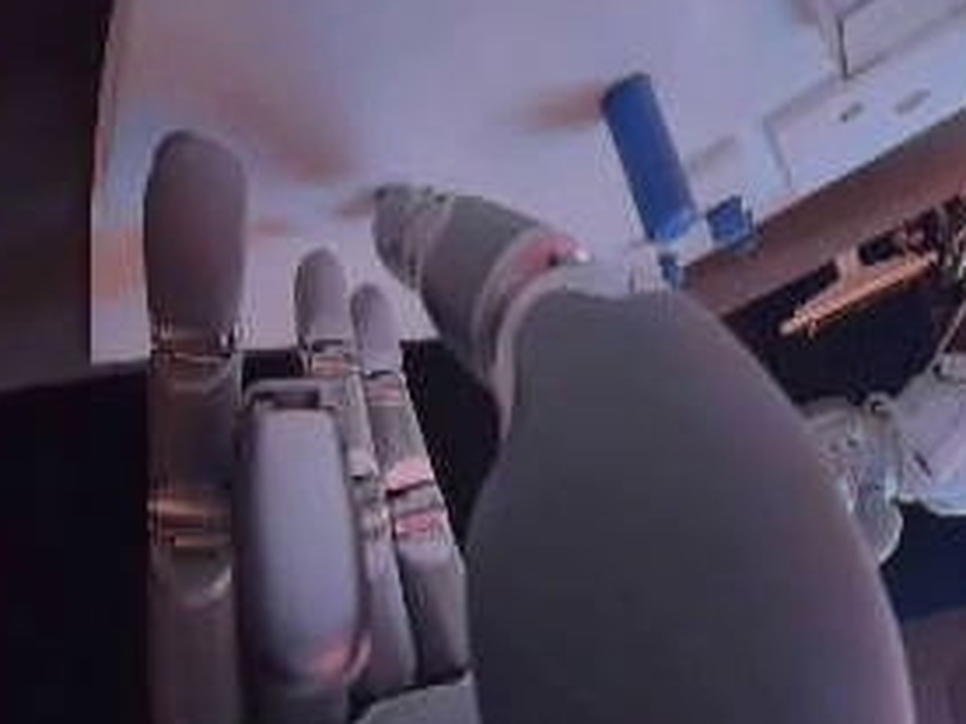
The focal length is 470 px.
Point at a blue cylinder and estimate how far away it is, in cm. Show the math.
Position in the image: (635, 124)
Endpoints: (623, 82), (677, 238)
Size in pixels = √((677 − 623)² + (238 − 82)²) = 165 px
Real size ≈ 4.0 cm
Depth = focal length × real size ÷ size in pixels = 470 × 4.0 ÷ 165 = 11.4 cm
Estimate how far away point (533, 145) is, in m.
0.144
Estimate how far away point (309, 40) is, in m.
0.080
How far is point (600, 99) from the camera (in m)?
0.132
